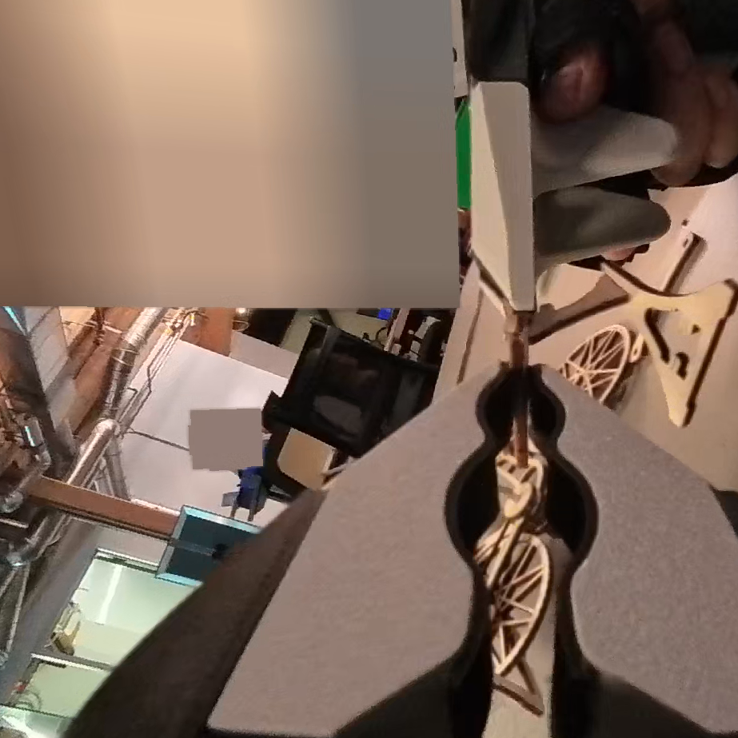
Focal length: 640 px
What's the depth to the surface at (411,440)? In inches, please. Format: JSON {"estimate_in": 4.2}
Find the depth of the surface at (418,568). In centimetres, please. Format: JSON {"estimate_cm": 8.1}
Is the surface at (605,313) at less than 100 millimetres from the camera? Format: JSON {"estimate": false}
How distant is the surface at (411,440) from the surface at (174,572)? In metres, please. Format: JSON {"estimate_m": 2.311}
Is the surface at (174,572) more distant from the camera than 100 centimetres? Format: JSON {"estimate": true}
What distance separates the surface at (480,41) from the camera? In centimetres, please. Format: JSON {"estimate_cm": 18.2}
